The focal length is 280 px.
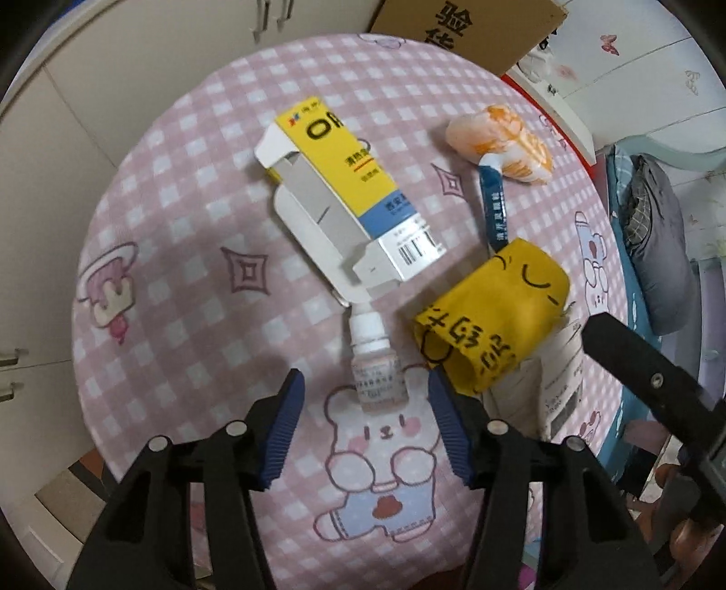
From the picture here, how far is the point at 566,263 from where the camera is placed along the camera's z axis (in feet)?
0.705

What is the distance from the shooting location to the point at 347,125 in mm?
155

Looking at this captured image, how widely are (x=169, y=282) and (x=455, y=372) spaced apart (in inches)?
6.48

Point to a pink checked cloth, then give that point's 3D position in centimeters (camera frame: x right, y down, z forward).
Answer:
(181, 236), at (-9.8, -3.6, 12.2)

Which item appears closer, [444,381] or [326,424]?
[444,381]

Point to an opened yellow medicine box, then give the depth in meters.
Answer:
[344, 181], 0.106 meters

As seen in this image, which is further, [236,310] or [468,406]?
[236,310]

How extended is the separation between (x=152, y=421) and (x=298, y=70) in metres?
0.248

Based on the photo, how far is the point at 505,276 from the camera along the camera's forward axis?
0.141 m

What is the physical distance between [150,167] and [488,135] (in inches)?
8.19

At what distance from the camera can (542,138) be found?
227mm

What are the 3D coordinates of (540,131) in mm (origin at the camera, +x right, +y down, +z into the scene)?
(201, -198, 228)

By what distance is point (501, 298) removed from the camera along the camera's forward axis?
0.440 feet

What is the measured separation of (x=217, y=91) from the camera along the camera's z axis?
128mm

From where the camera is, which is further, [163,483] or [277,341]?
[277,341]

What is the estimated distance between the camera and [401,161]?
0.165 metres

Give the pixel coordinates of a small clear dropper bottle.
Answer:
(376,368)

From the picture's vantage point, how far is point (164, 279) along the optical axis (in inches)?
4.64

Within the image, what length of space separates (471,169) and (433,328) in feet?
0.435

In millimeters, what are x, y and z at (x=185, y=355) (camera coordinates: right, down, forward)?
(-91, 26, 119)
